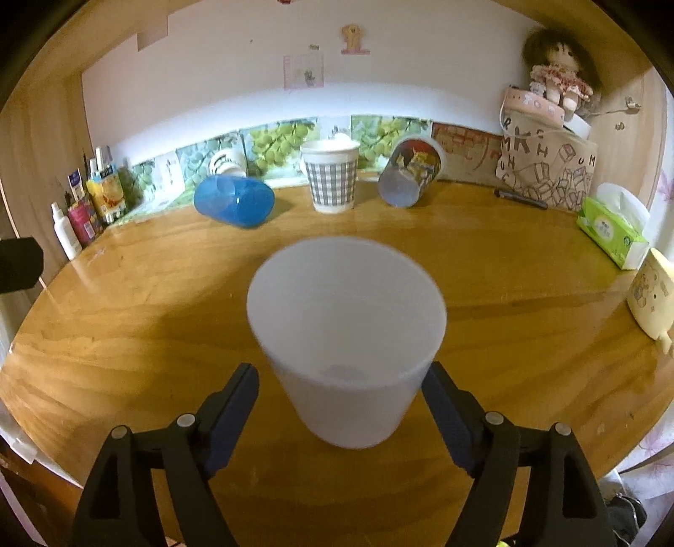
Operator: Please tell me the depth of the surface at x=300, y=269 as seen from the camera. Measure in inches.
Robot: around 3.6 inches
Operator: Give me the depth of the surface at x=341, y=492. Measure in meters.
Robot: around 0.102 meters
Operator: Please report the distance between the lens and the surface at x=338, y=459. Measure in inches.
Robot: around 4.6 inches
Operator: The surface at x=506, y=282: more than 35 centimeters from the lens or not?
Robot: no
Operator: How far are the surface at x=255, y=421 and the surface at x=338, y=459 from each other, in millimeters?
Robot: around 52 millimeters
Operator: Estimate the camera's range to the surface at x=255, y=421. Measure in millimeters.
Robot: around 131 millimeters
